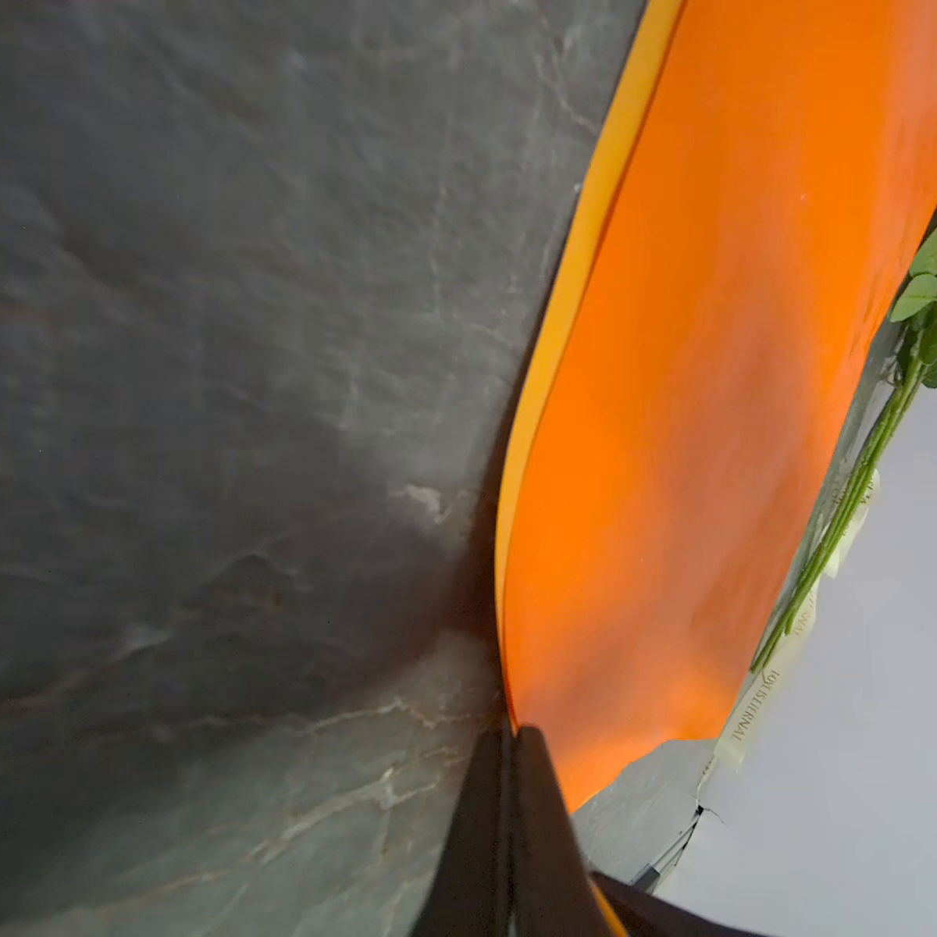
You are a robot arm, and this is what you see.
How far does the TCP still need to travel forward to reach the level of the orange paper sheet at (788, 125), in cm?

8.1 centimetres

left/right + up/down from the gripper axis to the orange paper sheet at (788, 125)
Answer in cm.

Right by 7.1 centimetres; up by 9.8 centimetres

